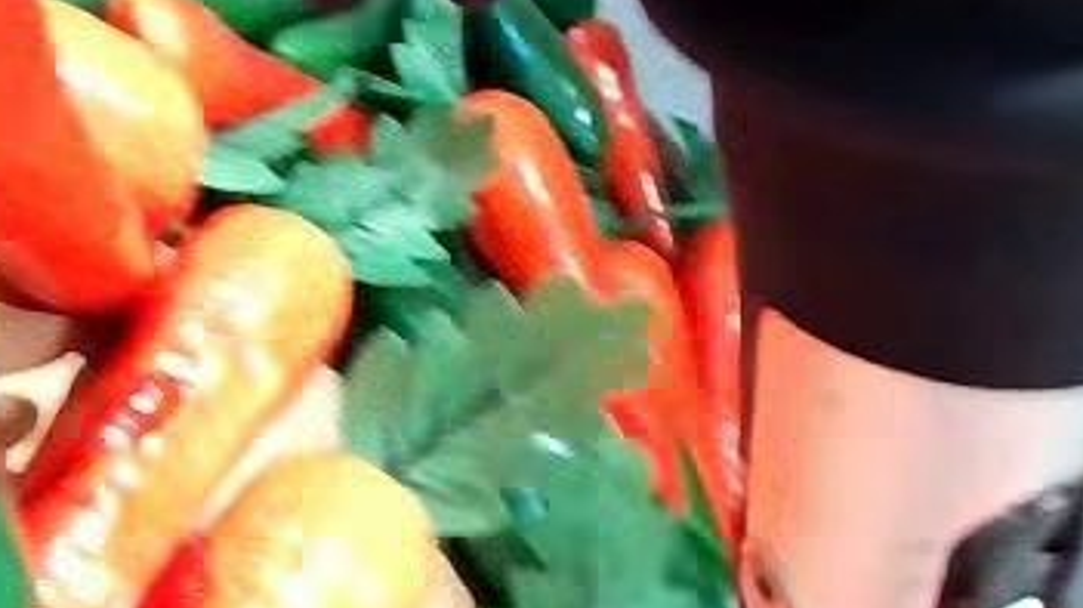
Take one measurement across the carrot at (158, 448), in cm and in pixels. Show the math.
True size ≈ 3.5 cm
Edge pixels: (75, 389), (214, 487)
Size in pixels = √((214 - 75)² + (487 - 389)²) = 170 px
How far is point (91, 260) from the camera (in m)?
0.194
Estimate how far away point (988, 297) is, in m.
0.068
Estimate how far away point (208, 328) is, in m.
0.205
